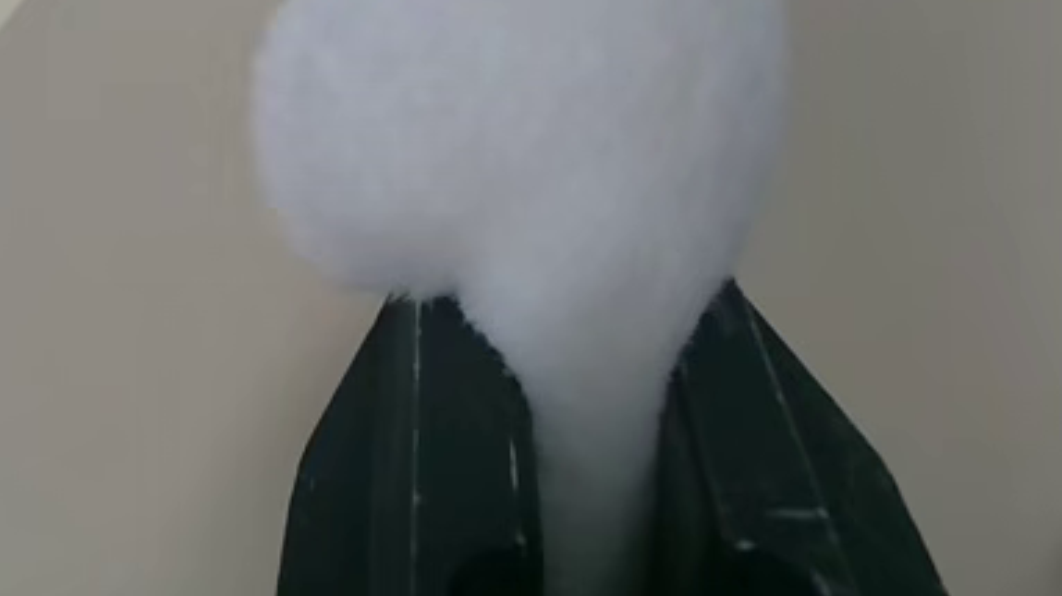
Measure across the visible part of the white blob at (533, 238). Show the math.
True size ≈ 3.2 cm
Edge pixels: (260, 159), (715, 292)
Size in pixels = √((715 − 260)² + (292 − 159)²) = 474 px
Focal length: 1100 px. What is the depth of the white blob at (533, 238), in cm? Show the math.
Distance from the camera = focal length × true size / size in pixels = 1100 × 3.2 / 474 = 7.4 cm
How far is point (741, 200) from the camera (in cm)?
7.1
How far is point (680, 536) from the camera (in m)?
0.065
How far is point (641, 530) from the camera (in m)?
0.070
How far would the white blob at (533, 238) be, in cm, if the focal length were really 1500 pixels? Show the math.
Distance from the camera = focal length × true size / size in pixels = 1500 × 3.2 / 474 = 10.1 cm
